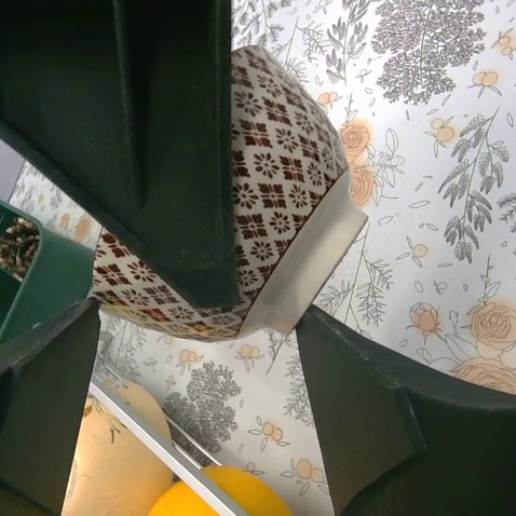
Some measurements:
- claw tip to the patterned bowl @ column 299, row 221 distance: 5.5cm
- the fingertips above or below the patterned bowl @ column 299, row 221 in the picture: below
